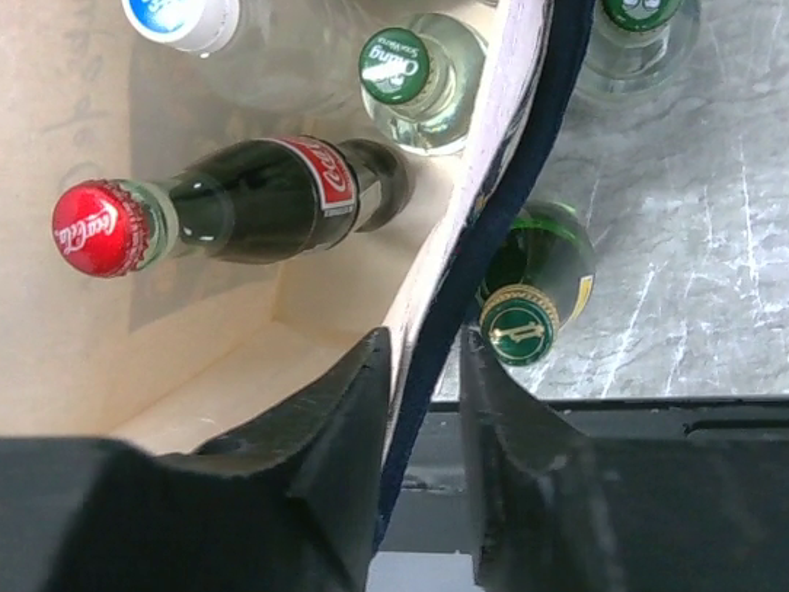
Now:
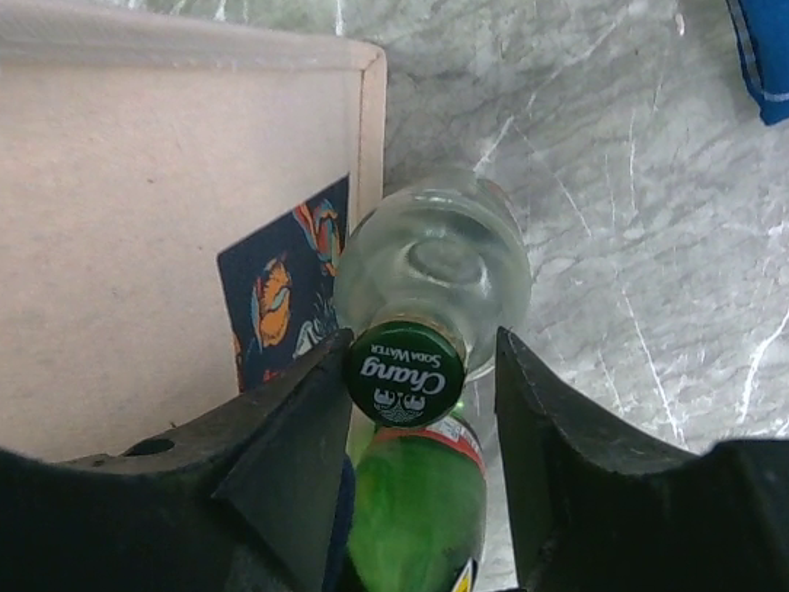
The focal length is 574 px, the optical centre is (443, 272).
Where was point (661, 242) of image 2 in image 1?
[783, 100]
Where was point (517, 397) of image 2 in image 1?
on the gripper
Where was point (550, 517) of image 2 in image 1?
on the gripper
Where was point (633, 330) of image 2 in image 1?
[739, 174]
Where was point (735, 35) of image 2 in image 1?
out of view
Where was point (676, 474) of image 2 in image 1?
on the gripper
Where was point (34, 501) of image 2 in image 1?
on the gripper
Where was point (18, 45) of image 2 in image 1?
out of view
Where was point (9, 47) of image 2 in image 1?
out of view
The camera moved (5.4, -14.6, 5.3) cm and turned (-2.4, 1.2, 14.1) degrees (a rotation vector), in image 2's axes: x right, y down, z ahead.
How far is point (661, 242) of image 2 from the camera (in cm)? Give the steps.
Same point in image 1: (783, 100)
Lens distortion: small
Without the rotation = (783, 100) rotated by (2.4, -1.2, -14.1) degrees = (717, -1)
Disparity in y = -1 − 242 = -243 px
Pixels from centre = -1 − 272 = -273 px
Depth = (focal length × move down − pixels from centre × move ahead) / disparity = (574 × (-14.6) − (-273) × 5.3) / (-243) = (-8380.4 − (-1446.9)) / (-243) = -6933.5 / (-243) = 28.5 cm
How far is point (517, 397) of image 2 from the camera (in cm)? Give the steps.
Same point in image 1: it moves with the camera, so can't triangulate
Depth by eye ≈ 10.3 cm
